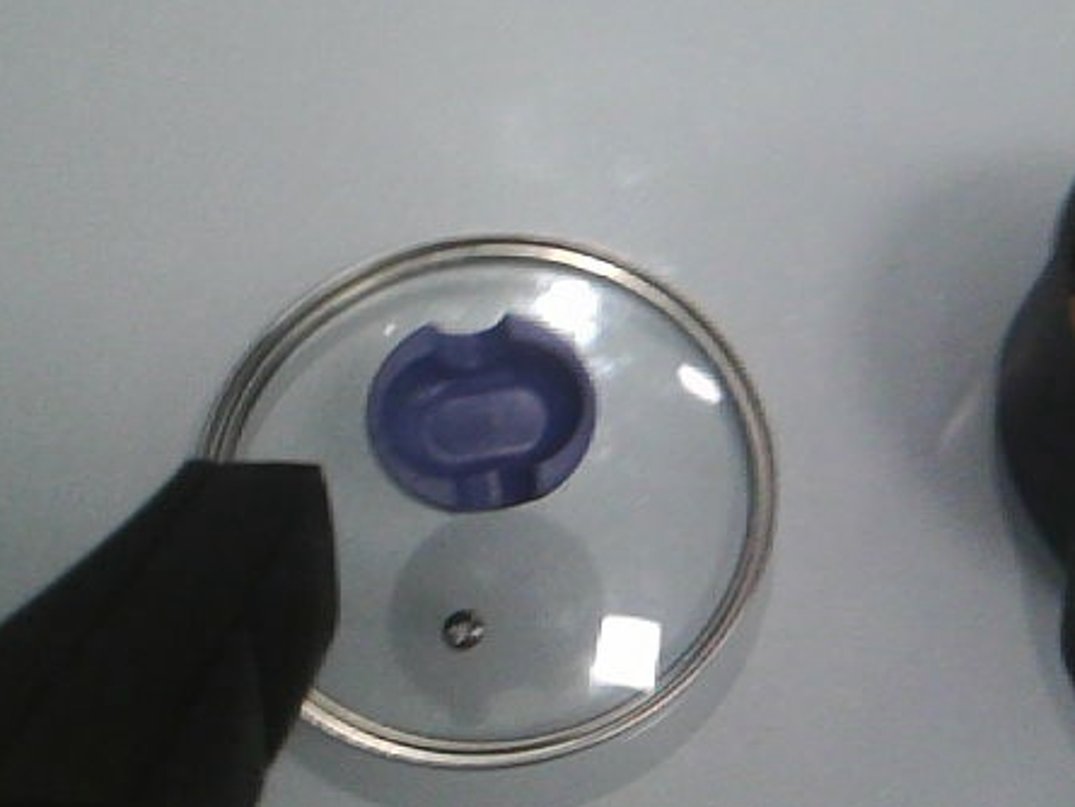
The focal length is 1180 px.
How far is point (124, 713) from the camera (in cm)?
7.8
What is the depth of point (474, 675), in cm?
33.9
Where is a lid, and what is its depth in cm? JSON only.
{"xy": [539, 440], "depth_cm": 32.0}
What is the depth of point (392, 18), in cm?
45.8
